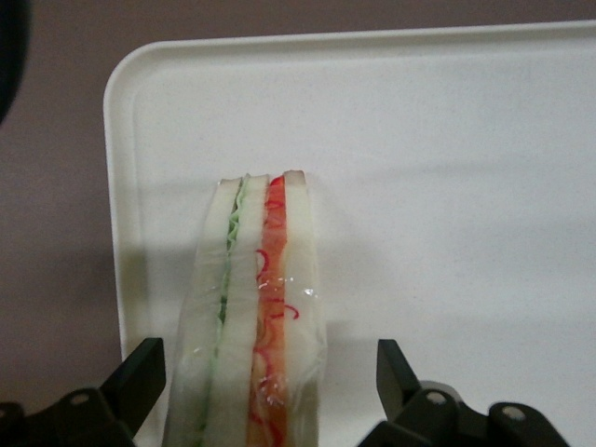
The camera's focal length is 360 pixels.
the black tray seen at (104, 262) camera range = Not visible
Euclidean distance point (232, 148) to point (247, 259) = 7 cm
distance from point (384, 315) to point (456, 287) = 4 cm
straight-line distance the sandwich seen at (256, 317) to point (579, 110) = 21 cm
